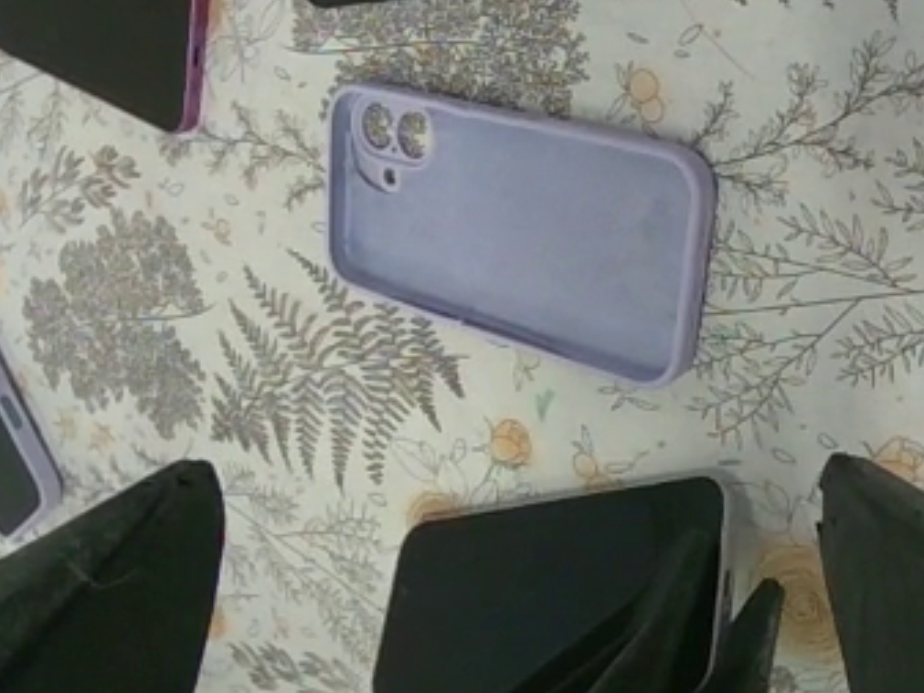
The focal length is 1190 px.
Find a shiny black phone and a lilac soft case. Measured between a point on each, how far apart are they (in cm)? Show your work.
Shiny black phone: at (525, 571), depth ≈ 41.6 cm
Lilac soft case: at (516, 220), depth ≈ 39.2 cm
Gap in the image plane ≈ 12.1 cm
Depth gap = 41.6 - 39.2 = 2.4 cm
Straight-line distance = sqrt(gap in the image plane^2 + depth gap^2) = sqrt(12.1^2 + 2.4^2) = 12.3 cm
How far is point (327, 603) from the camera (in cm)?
50.7
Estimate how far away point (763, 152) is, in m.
0.34
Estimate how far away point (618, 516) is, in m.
0.39
